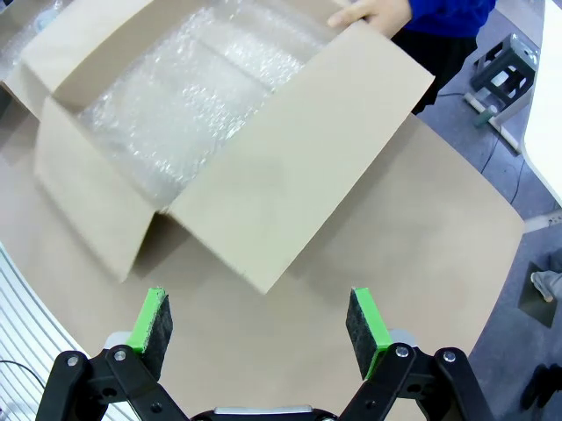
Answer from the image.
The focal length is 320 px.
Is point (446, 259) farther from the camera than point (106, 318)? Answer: yes
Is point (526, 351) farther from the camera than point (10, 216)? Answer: yes
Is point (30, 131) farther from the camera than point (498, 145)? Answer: no
